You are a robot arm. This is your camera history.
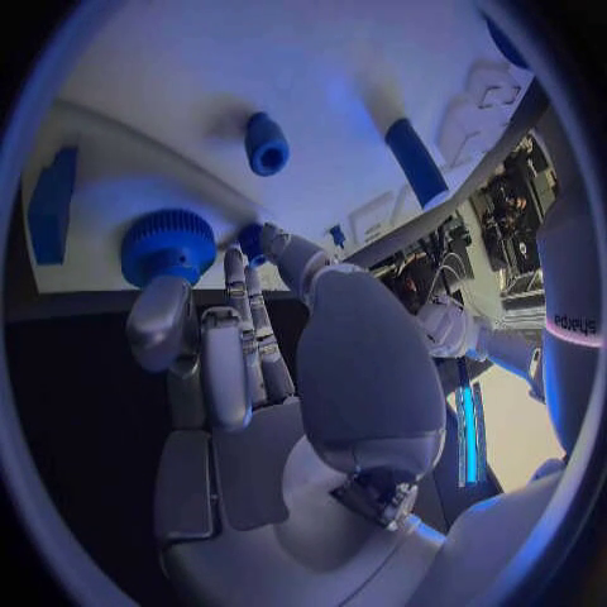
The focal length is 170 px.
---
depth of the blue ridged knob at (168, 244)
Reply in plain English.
7.3 cm from the camera.
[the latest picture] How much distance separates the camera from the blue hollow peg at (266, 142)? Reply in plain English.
Roughly 4.0 cm from the viewpoint.
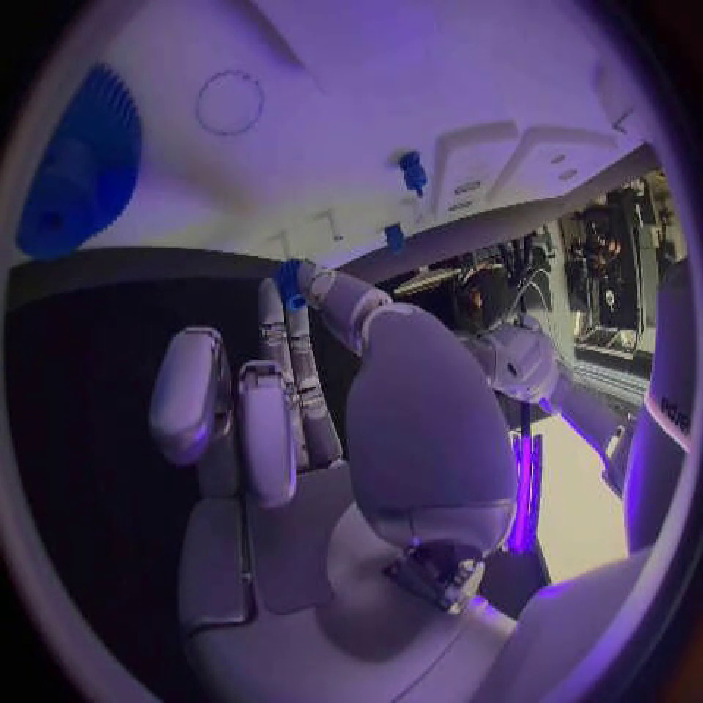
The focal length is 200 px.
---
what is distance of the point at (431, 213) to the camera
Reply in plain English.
19.1 cm.
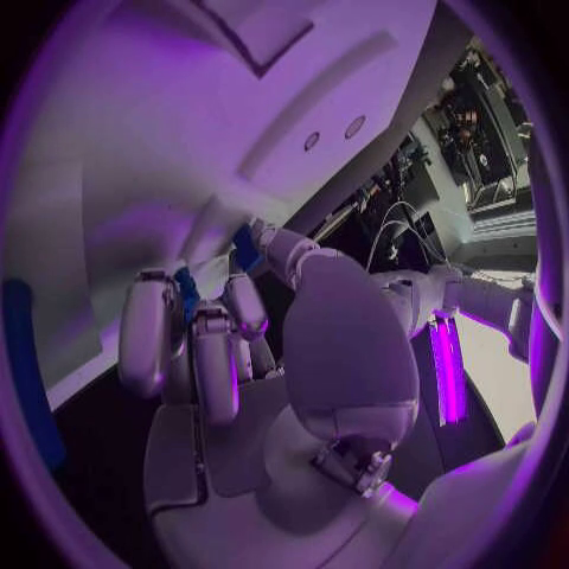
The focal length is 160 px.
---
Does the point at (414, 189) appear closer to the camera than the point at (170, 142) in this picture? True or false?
false
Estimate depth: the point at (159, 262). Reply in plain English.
The point at (159, 262) sits about 8.6 cm away.
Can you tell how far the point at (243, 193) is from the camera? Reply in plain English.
Depth: 9.7 cm.
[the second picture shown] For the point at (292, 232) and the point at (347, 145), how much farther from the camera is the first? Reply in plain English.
That's about 7.2 cm.
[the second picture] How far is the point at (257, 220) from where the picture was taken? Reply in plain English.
I'd say 11.8 cm.
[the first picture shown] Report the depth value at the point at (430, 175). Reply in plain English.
That's 5.6 cm.
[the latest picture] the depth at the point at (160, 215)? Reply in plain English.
Looks like 6.0 cm.
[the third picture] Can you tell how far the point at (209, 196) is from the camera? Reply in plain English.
It's about 7.7 cm away.
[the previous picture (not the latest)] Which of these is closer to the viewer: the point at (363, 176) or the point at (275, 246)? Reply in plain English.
The closer one is the point at (363, 176).
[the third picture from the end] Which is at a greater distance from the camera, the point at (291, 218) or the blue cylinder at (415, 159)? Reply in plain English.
Farther: the point at (291, 218)
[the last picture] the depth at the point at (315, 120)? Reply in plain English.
About 7.3 cm.
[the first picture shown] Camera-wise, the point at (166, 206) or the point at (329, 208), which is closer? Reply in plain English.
Closer: the point at (166, 206)
